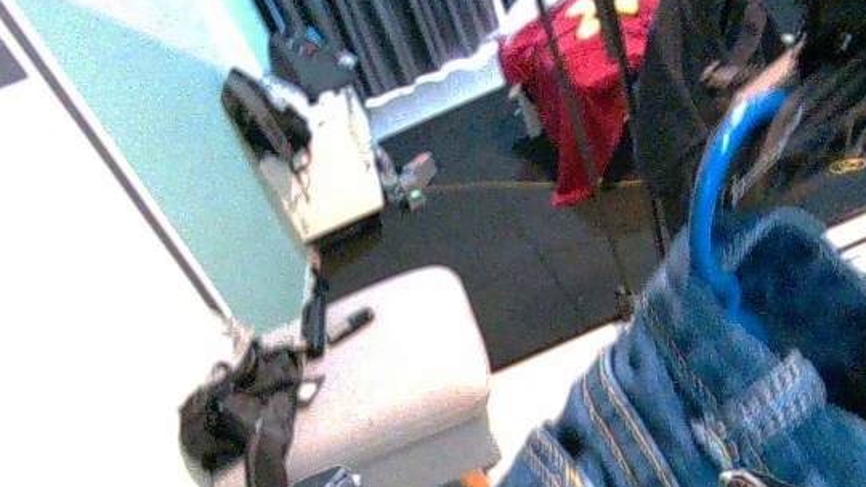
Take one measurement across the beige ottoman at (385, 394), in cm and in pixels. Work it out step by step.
Real size ≈ 36.5 cm
Edge pixels: (295, 430), (485, 355)
Apparent size = √((485 - 295)² + (430 - 355)²) = 204 px
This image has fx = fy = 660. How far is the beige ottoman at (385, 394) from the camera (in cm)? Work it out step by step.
Distance = focal length × real size / apparent size = 660 × 36.5 / 204 = 118.1 cm
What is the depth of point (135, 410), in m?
1.061
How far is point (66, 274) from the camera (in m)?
1.040
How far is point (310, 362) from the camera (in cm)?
133.4
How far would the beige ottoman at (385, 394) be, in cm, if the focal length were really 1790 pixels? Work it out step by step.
Distance = focal length × real size / apparent size = 1790 × 36.5 / 204 = 320.3 cm
